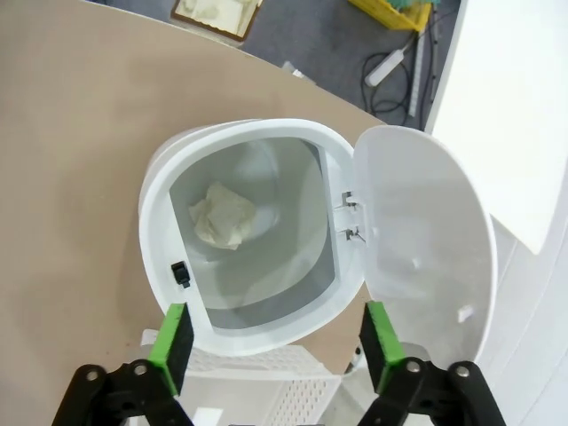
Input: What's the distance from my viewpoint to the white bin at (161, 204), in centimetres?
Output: 14.4 centimetres
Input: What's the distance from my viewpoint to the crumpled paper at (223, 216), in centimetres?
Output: 26.9 centimetres
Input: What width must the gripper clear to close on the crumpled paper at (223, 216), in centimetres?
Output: 5.2 centimetres
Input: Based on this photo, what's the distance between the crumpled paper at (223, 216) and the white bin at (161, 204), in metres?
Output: 0.125 metres
